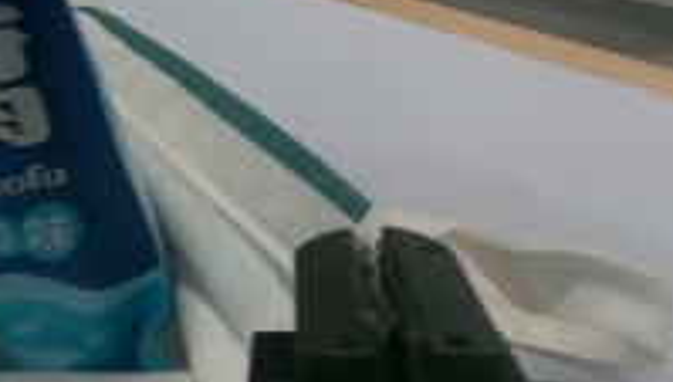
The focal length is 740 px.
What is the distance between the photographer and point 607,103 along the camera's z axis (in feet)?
1.297

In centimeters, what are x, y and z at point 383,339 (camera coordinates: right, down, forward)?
(0.6, 1.8, 8.7)

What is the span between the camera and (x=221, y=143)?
0.236 metres

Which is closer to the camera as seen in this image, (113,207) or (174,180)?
(113,207)

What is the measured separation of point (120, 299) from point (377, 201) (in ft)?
0.539

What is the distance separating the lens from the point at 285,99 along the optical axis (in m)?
0.418

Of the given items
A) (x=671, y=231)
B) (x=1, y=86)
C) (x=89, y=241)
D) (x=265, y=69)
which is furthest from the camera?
(x=265, y=69)

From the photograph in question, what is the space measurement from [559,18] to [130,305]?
169.4 cm

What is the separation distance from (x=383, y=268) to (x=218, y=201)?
0.130 meters

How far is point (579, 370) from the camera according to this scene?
0.875 feet

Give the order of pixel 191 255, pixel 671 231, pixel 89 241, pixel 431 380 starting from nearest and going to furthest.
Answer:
pixel 431 380 < pixel 89 241 < pixel 191 255 < pixel 671 231

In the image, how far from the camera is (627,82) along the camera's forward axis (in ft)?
1.403

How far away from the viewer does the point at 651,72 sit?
43.9 cm

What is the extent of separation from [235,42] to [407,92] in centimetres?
12.5

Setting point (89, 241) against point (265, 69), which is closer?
point (89, 241)

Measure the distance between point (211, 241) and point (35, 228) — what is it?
2.16 inches

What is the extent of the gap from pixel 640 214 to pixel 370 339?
280 millimetres

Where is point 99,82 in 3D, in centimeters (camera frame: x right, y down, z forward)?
(-5.6, -2.5, 17.4)

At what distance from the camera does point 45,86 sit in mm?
167

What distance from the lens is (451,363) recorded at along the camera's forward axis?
0.078 m

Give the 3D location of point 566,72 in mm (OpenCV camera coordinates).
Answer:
(127, -65, 419)

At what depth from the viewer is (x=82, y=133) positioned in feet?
0.577

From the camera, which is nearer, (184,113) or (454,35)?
(184,113)
